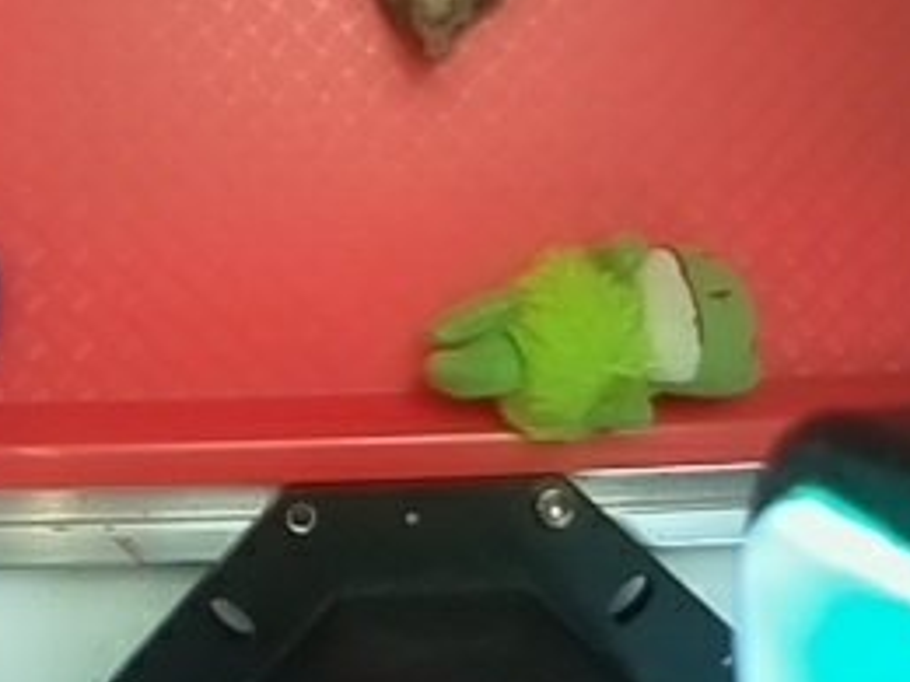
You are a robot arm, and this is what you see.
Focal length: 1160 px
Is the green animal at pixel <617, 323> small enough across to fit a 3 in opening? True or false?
True

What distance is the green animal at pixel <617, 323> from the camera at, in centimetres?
It's 25.7 cm away.

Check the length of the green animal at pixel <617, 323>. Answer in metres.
It's 0.075 m long.

